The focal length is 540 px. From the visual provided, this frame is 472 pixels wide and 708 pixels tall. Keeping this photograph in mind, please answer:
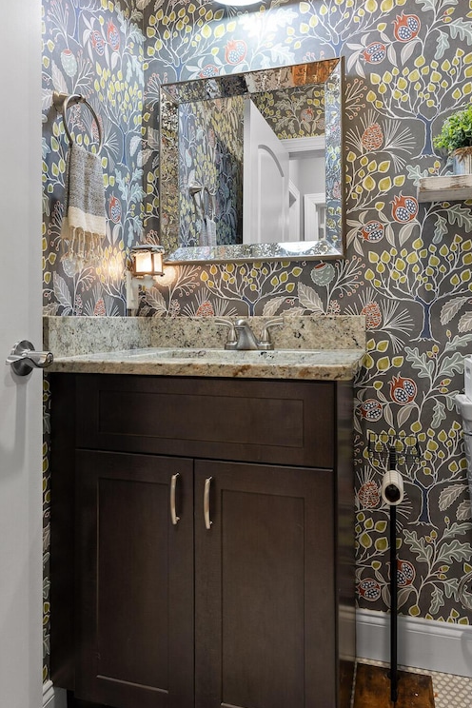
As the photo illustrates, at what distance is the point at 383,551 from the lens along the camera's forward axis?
181cm

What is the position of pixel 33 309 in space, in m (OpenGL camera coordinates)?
(-0.39, 0.09, -1.03)

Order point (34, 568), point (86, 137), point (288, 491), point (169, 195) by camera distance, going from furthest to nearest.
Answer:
point (169, 195), point (86, 137), point (288, 491), point (34, 568)

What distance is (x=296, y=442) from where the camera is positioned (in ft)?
4.17

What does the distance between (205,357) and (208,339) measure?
13 cm

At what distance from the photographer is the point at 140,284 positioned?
6.41 ft

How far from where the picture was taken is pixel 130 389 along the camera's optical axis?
4.59 ft

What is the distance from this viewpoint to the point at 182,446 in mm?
1366

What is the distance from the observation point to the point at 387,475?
160cm

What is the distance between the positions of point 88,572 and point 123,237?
3.50ft

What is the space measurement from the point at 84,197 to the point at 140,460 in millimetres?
741

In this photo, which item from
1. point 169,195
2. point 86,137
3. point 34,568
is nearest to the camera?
point 34,568

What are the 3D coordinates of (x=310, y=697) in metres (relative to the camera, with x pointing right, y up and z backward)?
(0.17, -0.77, -1.29)

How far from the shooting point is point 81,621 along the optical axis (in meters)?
1.46

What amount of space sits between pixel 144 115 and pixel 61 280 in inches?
33.2

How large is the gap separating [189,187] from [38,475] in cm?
126

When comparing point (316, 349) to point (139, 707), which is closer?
point (139, 707)

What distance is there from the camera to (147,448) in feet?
4.57

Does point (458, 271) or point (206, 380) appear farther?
point (458, 271)

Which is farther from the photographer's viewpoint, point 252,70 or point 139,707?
point 252,70

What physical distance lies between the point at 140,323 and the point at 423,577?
1.26 metres

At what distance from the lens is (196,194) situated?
1.97m

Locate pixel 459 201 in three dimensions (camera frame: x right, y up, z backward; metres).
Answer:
(0.70, 0.48, -1.68)
